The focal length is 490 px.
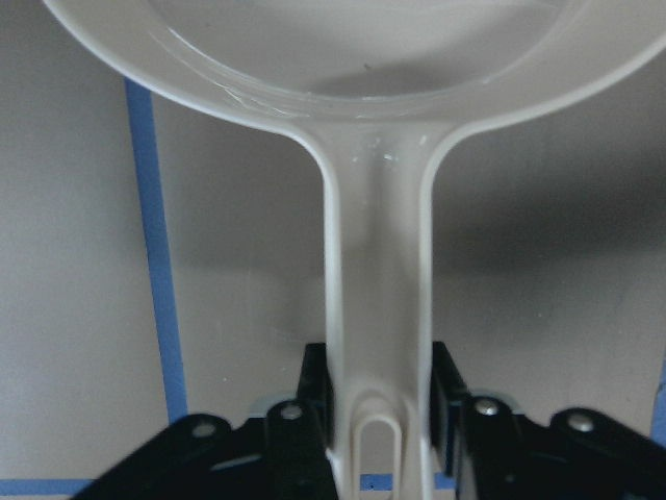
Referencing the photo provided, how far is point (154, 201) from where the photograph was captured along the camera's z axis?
20.9cm

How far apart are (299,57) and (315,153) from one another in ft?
0.202

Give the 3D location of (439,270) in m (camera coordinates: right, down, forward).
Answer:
(0.044, 0.010, 0.219)

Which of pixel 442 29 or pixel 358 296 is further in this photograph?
pixel 442 29

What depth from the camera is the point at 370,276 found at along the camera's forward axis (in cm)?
15.1

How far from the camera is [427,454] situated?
141mm

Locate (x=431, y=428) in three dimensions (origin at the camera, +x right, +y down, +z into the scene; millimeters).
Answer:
(26, 51, 138)

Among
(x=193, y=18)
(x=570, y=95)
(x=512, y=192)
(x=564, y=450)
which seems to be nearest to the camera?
(x=564, y=450)

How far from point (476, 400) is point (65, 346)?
19.7 cm

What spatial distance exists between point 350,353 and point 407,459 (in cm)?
3.6

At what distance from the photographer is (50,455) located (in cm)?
24.1

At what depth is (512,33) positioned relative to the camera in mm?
180

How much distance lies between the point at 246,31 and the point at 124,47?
1.94 inches

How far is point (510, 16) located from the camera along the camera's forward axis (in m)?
0.179

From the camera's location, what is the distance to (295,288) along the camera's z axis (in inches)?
8.67

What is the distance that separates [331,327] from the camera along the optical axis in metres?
0.144

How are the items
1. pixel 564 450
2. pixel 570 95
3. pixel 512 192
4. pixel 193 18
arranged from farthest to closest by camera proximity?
1. pixel 512 192
2. pixel 193 18
3. pixel 570 95
4. pixel 564 450

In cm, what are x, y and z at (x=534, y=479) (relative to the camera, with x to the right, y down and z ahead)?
(3.6, 4.3, 9.0)

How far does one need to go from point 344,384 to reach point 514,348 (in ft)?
0.382

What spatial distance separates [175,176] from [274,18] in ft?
0.250

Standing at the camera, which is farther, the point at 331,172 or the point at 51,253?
the point at 51,253

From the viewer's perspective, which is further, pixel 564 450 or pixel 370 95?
pixel 370 95

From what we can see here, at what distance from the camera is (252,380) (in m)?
0.232
